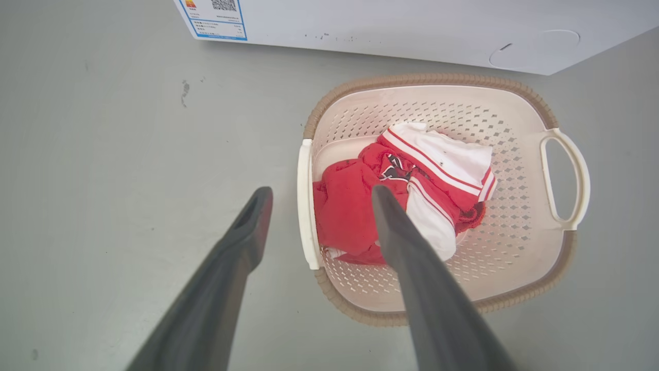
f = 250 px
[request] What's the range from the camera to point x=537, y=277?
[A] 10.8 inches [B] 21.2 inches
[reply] A
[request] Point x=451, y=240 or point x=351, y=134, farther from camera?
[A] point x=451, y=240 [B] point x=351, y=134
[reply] B
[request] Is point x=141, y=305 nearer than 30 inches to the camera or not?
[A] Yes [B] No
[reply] A
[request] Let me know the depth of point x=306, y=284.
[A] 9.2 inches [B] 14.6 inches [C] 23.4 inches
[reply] B
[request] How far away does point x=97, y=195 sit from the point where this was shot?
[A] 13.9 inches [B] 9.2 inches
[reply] A
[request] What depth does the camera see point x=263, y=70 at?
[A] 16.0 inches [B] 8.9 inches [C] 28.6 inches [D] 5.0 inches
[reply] A
